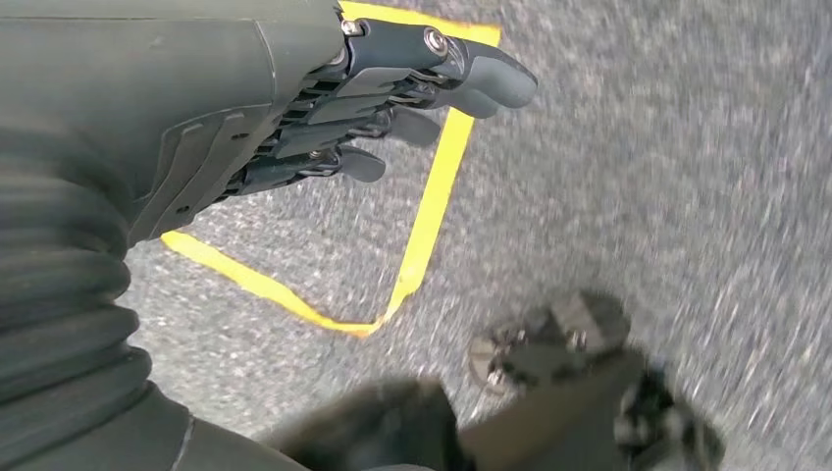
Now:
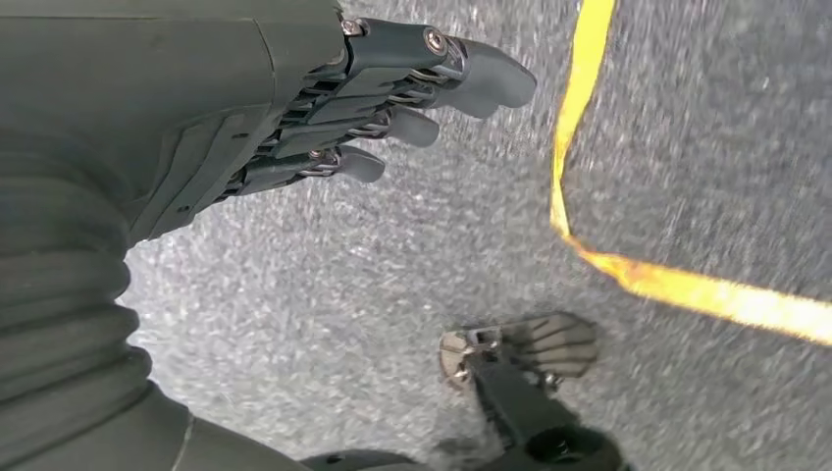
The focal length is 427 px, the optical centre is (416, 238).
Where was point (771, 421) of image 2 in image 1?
out of view
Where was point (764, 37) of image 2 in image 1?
out of view
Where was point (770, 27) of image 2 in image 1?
out of view
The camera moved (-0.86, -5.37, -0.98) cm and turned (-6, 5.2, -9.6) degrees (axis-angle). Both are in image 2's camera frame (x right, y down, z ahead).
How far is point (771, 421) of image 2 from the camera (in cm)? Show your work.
Match in image 1: out of view, so can't triangulate
Depth by eye ~ 49.6 cm
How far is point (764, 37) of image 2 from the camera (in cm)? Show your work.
Match in image 1: out of view, so can't triangulate
Depth by eye ~ 47.3 cm
